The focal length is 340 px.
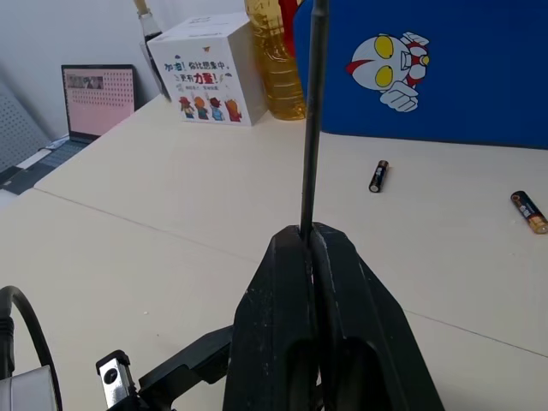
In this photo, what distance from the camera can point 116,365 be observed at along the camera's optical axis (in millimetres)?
162

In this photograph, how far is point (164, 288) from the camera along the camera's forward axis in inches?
13.83

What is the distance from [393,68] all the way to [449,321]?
0.275m

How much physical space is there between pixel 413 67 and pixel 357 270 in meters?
0.370

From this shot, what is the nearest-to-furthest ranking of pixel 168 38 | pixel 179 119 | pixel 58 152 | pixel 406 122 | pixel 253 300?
pixel 253 300 → pixel 406 122 → pixel 168 38 → pixel 179 119 → pixel 58 152

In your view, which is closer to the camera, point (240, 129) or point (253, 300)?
point (253, 300)

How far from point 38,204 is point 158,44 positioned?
326mm

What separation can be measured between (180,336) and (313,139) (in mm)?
279

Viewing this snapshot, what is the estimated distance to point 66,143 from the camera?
108.1 centimetres

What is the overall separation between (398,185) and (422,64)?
0.134 metres

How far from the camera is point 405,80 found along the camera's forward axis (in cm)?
38.3

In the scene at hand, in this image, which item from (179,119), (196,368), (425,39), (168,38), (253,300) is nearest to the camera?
(253,300)

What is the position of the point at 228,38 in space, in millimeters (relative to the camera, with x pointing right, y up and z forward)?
(-57, 240, 473)

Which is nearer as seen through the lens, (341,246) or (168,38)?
(341,246)

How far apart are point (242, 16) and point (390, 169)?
0.347 meters

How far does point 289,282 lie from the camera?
6.9 centimetres

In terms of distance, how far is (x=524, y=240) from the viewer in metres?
0.298

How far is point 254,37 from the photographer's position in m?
0.491

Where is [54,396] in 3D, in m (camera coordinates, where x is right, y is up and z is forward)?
(-0.076, -0.067, 0.118)

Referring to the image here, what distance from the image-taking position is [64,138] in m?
1.122

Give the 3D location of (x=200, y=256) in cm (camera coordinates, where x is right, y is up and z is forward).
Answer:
(-7.5, -5.4, 37.4)

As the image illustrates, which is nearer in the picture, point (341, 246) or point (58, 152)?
point (341, 246)

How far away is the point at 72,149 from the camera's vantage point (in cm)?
103.6
